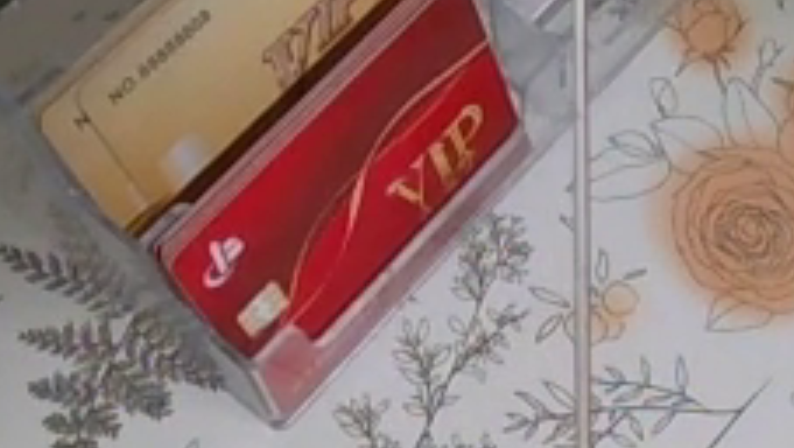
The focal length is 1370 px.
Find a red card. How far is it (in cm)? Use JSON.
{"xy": [386, 141], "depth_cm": 28.1}
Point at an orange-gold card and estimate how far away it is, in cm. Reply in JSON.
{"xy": [232, 36], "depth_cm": 25.7}
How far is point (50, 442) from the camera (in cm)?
28.7
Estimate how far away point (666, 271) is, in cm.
31.8
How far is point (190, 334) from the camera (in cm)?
29.8
